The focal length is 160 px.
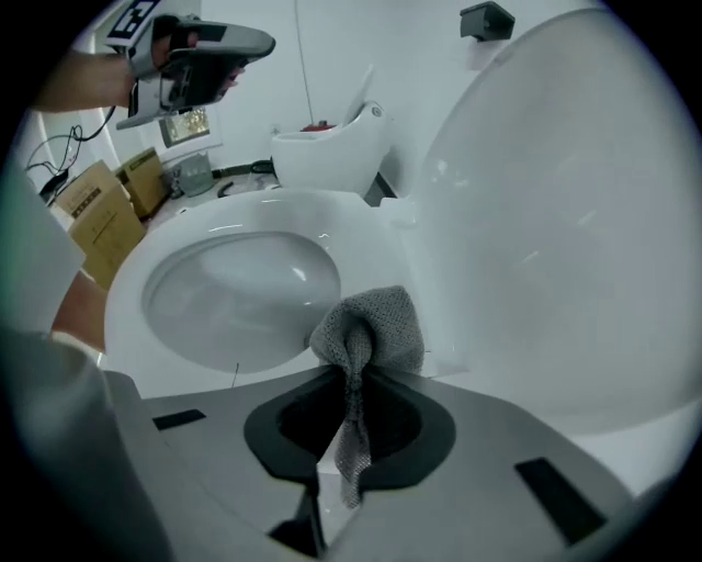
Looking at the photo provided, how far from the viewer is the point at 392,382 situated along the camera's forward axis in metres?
0.07

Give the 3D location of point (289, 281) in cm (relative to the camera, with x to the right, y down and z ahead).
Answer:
(-14.6, -0.1, 35.5)

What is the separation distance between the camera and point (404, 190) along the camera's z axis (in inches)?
39.86

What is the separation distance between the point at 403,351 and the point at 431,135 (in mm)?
1033

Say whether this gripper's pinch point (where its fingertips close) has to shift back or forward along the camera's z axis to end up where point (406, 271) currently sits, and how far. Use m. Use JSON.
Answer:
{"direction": "forward", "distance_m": 0.102}

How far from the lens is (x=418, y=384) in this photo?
7.0 cm

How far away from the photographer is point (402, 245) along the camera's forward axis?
23.2 centimetres

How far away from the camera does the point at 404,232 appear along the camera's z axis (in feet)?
0.81

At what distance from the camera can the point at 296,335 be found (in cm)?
40.0

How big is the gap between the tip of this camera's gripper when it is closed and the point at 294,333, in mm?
335

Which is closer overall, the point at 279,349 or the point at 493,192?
the point at 493,192

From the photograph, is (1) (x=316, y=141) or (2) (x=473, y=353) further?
(1) (x=316, y=141)

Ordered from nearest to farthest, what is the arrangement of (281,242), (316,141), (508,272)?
(508,272) → (281,242) → (316,141)

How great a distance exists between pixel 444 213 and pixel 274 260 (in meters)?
0.32

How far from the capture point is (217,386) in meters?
0.12

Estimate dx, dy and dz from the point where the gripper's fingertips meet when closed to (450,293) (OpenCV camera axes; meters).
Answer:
(0.123, -0.039, 0.080)

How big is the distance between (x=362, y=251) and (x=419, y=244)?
0.09 m

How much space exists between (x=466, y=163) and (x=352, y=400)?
277mm

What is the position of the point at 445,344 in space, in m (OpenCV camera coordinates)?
(0.101, 0.069, 0.165)

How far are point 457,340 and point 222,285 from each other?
1.472 feet

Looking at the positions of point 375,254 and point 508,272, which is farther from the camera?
point 375,254

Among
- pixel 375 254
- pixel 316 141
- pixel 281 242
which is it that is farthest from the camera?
pixel 316 141

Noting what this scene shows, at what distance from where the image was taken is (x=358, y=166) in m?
0.79

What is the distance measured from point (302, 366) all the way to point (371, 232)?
0.19 metres

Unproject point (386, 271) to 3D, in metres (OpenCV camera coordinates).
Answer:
(0.040, -0.013, 0.207)

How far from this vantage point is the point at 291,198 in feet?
0.85

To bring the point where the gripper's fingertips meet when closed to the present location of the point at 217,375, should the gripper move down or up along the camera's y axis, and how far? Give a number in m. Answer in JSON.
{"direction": "down", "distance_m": 0.043}
